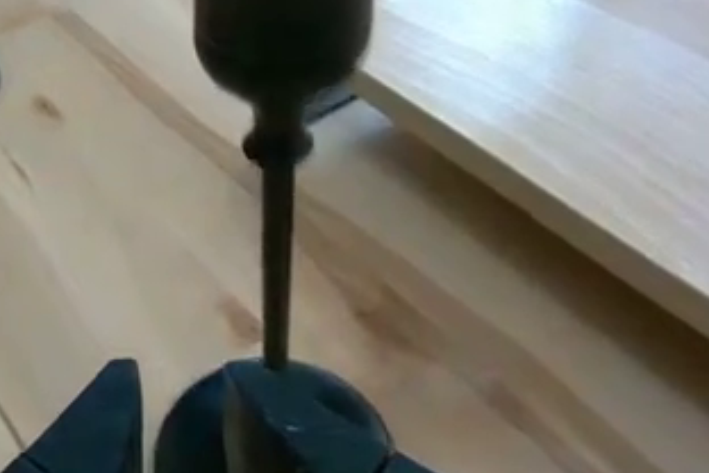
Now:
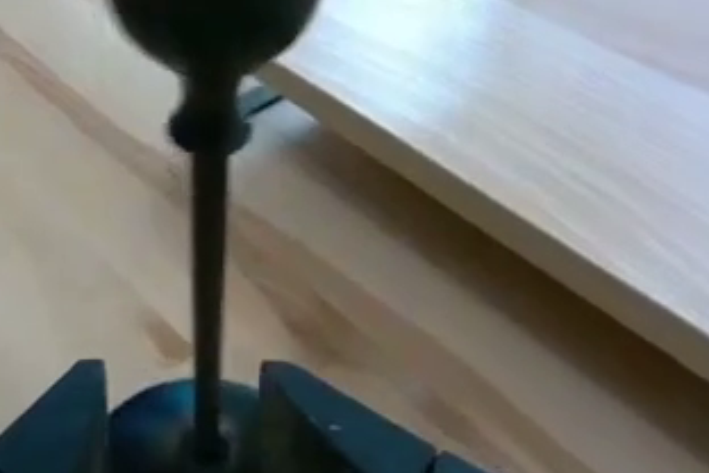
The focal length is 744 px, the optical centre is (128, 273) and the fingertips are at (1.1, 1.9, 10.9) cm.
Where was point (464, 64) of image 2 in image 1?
[543, 68]
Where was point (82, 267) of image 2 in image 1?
[166, 254]
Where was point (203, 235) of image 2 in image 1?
[270, 241]
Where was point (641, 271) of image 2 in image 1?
[707, 274]
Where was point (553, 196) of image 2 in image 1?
[622, 199]
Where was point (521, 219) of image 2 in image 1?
[588, 221]
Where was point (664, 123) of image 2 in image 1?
out of view
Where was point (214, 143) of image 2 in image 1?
[282, 158]
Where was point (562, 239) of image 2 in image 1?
[627, 241]
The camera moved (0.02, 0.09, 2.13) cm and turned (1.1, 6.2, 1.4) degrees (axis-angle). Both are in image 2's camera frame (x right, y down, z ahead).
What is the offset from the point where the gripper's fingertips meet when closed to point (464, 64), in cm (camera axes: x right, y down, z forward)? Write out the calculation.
Match in image 1: (543, 68)
Lens distortion: small
With the camera's turn undone = (543, 68) rotated by (-1.1, -6.2, -1.4) degrees = (437, 85)
Disparity in x = 437 - 464 = -27 px
Pixels from centre = 437 - 128 = 309 px
Depth = (focal length · move right - pixels from centre · move ahead) / disparity = (744 · 0.02 - 309 · 2.13) / (-27) = (14.88 - 658.17) / (-27) = -643.29 / (-27) = 23.8 cm
Right of the camera ≈ 10.9 cm
Down from the camera ≈ -6.7 cm
From the fingertips = (right, down, depth) - fingertips = (10.9, -6.7, 23.8) - (1.1, 1.9, 10.9) = (9.8, -8.6, 12.9) cm
Between the fingers? no
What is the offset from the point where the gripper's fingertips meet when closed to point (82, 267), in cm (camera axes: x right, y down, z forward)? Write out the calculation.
Match in image 1: (166, 254)
Lens distortion: small
With the camera's turn undone = (166, 254) rotated by (-1.1, -6.2, -1.4) degrees = (85, 268)
Disparity in x = 85 - 82 = 3 px, too small to triangulate
Depth by eye ≈ 25.0 cm
Right of the camera = (x - centre x) · depth / focal length = (82 - 128) · 25.0 / 744 = -1.5 cm
Down from the camera = (y - centre y) · depth / focal length = (267 - 273) · 25.0 / 744 = -0.2 cm
From the fingertips = (right, down, depth) - fingertips = (-1.5, -0.2, 25.0) - (1.1, 1.9, 10.9) = (-2.6, -2.1, 14.1) cm
Between the fingers? no
